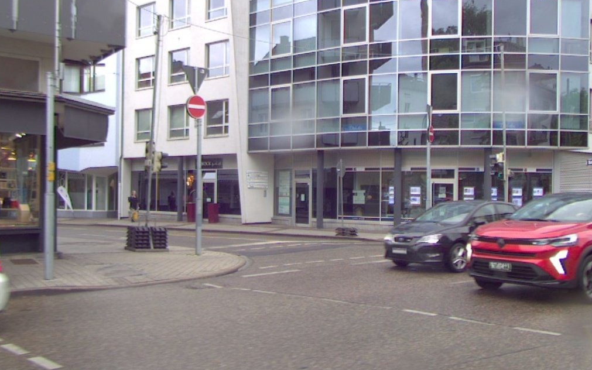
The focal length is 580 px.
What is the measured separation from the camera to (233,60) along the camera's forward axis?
28.5m

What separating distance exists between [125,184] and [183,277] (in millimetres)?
25406

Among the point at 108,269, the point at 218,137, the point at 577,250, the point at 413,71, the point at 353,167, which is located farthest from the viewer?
the point at 218,137

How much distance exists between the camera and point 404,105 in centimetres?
2497

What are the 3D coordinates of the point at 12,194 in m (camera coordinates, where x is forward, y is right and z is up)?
(14.72, -7.51, -0.23)

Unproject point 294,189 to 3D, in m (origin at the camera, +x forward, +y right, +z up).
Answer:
(28.51, -0.09, -0.22)

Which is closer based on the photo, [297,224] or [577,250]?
[577,250]

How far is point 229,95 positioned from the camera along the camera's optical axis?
2943 cm

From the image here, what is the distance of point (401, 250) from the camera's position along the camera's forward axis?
491 inches

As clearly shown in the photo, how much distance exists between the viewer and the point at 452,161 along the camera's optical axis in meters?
25.4

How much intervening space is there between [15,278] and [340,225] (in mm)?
18190

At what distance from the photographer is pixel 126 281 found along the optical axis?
10.3 meters

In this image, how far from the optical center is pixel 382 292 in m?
8.86

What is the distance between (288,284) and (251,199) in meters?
19.6

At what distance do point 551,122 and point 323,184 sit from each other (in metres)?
12.1

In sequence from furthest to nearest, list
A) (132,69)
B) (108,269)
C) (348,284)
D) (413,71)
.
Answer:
(132,69)
(413,71)
(108,269)
(348,284)

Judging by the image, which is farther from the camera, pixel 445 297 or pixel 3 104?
pixel 3 104

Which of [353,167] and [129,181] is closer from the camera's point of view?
[353,167]

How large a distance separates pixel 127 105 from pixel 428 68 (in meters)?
18.4

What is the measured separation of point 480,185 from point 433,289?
16631 mm

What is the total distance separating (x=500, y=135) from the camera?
2032cm

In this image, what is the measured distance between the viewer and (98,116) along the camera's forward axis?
12180mm

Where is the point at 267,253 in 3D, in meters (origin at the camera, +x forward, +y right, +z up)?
(15.65, -0.78, -1.78)
